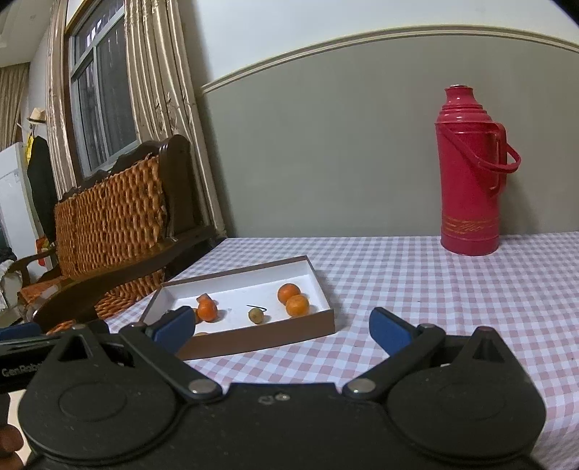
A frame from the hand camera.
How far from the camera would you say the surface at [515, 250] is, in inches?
It's roughly 17.7in from the lens.
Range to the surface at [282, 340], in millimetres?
The depth is 376mm.
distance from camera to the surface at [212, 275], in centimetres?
The depth is 55.6cm.
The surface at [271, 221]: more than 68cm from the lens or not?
yes
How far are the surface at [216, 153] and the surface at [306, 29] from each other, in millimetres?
Somewhere around 516mm.
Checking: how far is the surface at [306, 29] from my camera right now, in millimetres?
Around 602mm.
